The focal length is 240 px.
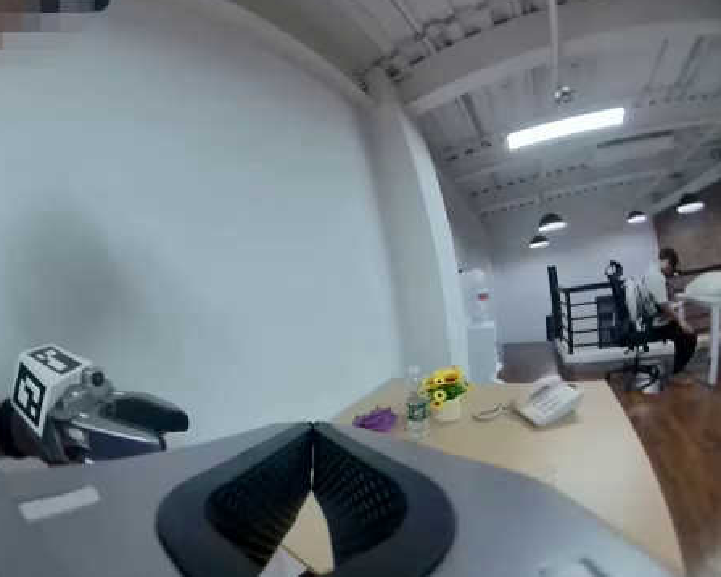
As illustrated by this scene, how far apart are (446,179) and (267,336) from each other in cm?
364.0

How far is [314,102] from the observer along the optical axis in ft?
3.934

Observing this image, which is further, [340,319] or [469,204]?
[469,204]

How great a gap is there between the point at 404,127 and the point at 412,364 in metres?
1.605

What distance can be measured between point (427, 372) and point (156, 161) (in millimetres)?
1677

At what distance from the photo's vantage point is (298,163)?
994mm

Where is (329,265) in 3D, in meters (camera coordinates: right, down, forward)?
(-0.134, -0.099, 1.046)

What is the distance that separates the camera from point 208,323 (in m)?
0.575

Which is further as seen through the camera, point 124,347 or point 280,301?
point 280,301

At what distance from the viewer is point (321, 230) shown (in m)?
1.040

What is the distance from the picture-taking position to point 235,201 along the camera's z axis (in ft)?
2.328

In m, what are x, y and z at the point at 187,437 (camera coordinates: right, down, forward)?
(-0.434, 0.387, 0.456)

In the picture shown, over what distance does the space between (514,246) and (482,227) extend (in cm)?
87.4

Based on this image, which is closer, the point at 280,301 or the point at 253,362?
the point at 253,362

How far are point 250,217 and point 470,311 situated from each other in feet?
6.354

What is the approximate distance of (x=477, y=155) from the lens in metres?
3.220

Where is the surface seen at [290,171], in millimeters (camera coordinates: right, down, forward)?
(-279, -500, 946)

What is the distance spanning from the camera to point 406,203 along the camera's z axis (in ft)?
5.134

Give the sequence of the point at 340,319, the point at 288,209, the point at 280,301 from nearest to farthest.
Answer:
the point at 280,301, the point at 288,209, the point at 340,319

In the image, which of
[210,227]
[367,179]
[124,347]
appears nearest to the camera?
[124,347]

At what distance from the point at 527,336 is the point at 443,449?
5.788 metres

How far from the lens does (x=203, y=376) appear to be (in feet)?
1.754

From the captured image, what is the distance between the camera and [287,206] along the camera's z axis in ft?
2.950
